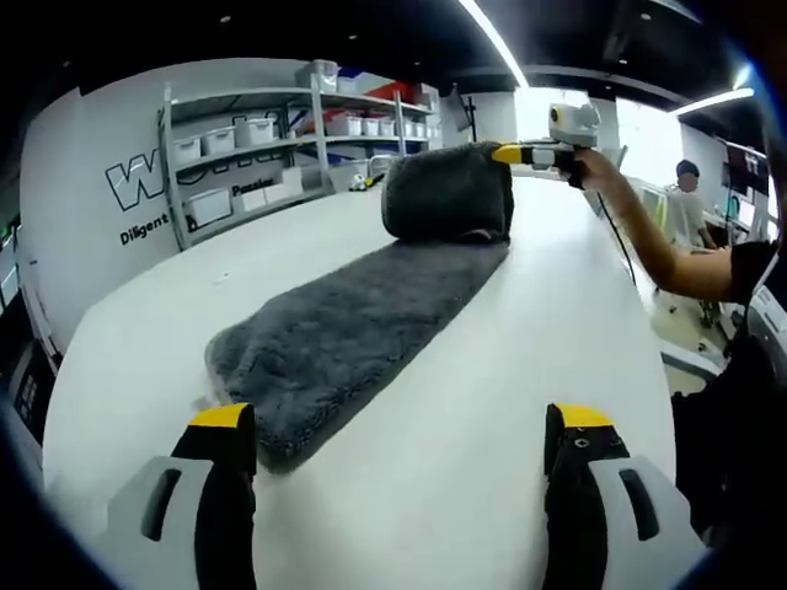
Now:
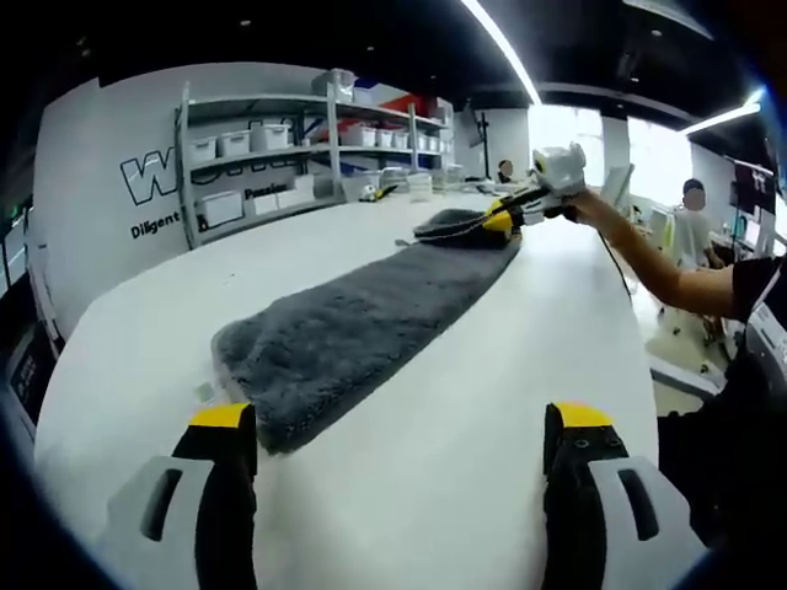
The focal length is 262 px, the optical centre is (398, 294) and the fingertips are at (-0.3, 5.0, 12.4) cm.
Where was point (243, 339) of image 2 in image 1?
[235, 346]
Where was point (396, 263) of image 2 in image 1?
[390, 255]
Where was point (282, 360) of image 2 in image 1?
[275, 368]
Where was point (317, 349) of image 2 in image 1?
[312, 354]
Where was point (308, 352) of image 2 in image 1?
[302, 357]
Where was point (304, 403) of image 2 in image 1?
[301, 416]
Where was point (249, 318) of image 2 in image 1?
[241, 323]
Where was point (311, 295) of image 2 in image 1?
[304, 293]
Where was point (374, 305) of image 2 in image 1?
[369, 301]
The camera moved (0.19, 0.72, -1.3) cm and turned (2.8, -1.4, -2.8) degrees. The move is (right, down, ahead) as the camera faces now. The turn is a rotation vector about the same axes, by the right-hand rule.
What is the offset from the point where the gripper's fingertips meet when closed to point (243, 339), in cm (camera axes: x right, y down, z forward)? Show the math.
In image 1: (235, 346)
Lens distortion: too large to triangulate
Depth by eye ~ 20.2 cm
Right of the camera ~ -13.9 cm
Down from the camera ~ 4.0 cm
Offset = (right, down, depth) - fingertips = (-13.9, 4.0, 20.2) - (-0.3, 5.0, 12.4) = (-13.6, -1.0, 7.8) cm
Between the fingers? no
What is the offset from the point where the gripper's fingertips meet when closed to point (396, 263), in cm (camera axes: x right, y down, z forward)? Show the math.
In image 1: (390, 255)
Lens distortion: small
Without the rotation = (390, 255) rotated by (-2.8, 1.4, 2.8) degrees = (398, 268)
Shift in y = 268 - 263 = 5 px, too small to triangulate
Depth by eye ~ 36.8 cm
Right of the camera = (x - centre x) * depth / focal length = (396 - 398) * 36.8 / 262 = -0.3 cm
Down from the camera = (y - centre y) * depth / focal length = (263 - 294) * 36.8 / 262 = -4.4 cm
Offset = (right, down, depth) - fingertips = (-0.3, -4.4, 36.8) - (-0.3, 5.0, 12.4) = (0.0, -9.4, 24.4) cm
Between the fingers? no
